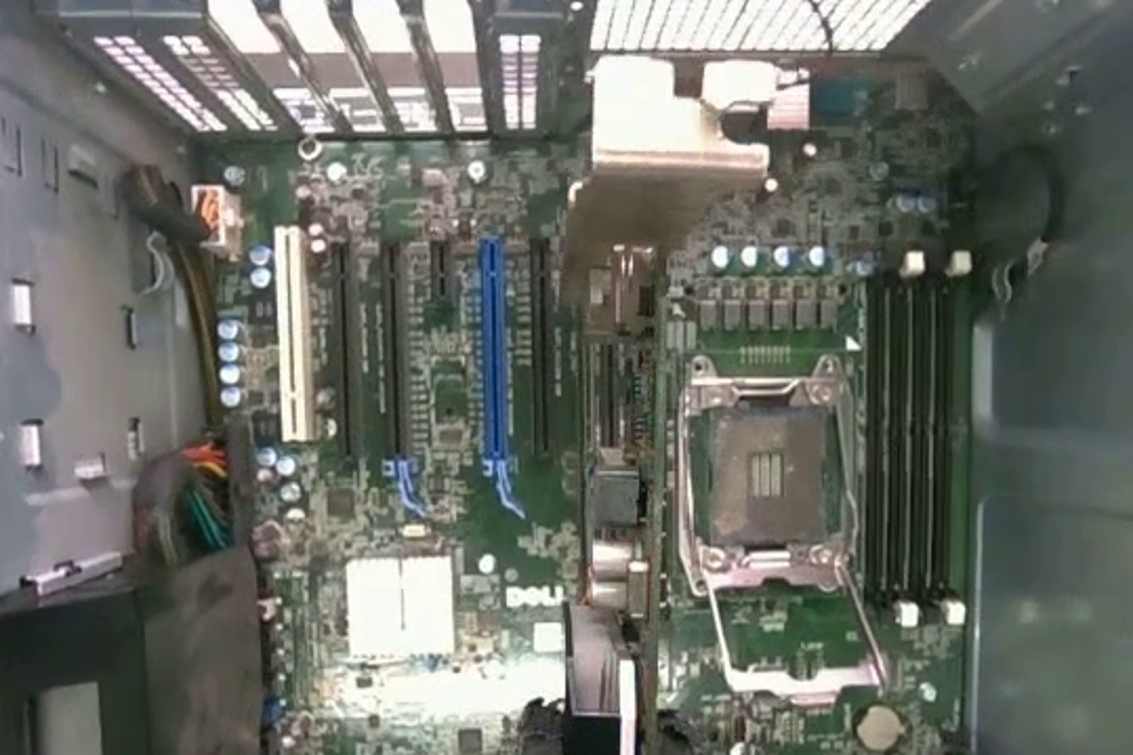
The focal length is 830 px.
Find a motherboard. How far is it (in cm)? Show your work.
Pixel: (413, 375)
Opposite edges: (257, 460), (964, 430)
Size in pixels = sqrt((964 - 257)^2 + (460 - 430)^2) = 708 px
Actual size: about 30.3 cm
Distance from the camera = focal length * actual size / size in pixels = 830 * 30.3 / 708 = 35.5 cm
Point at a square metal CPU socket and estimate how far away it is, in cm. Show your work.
Pixel: (768, 451)
Opposite edges: (765, 546), (768, 409)
Size in pixels = sqrt((768 - 765)^2 + (546 - 409)^2) = 137 px
Actual size: about 5.9 cm
Distance from the camera = focal length * actual size / size in pixels = 830 * 5.9 / 137 = 35.7 cm
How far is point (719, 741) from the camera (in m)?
0.365
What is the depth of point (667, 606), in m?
0.353
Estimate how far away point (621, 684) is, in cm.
13.5
